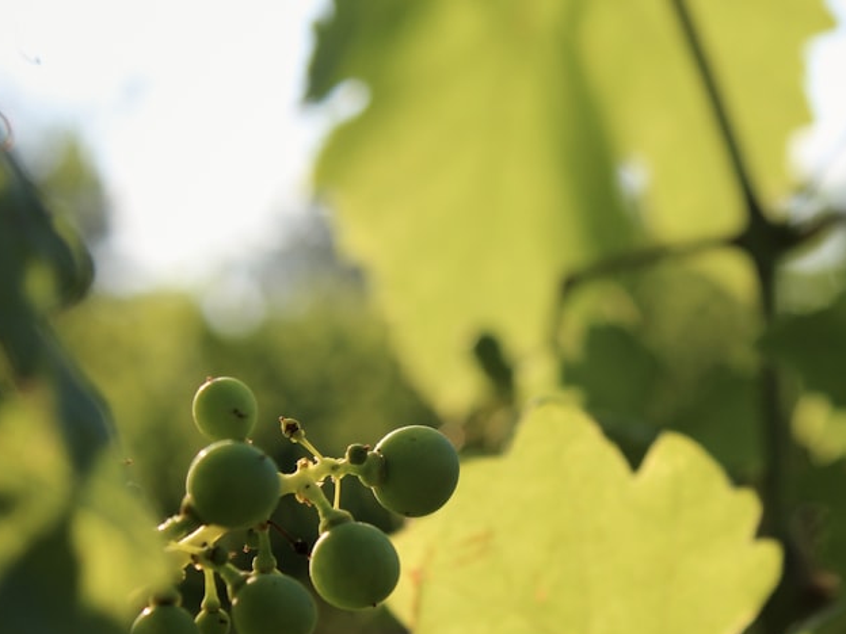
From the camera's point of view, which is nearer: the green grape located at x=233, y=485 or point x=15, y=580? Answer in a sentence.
Point x=15, y=580 is nearer the lens.
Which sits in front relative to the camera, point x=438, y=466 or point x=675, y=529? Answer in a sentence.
Point x=438, y=466 is closer to the camera.
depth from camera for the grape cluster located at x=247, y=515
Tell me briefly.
9.4 inches.
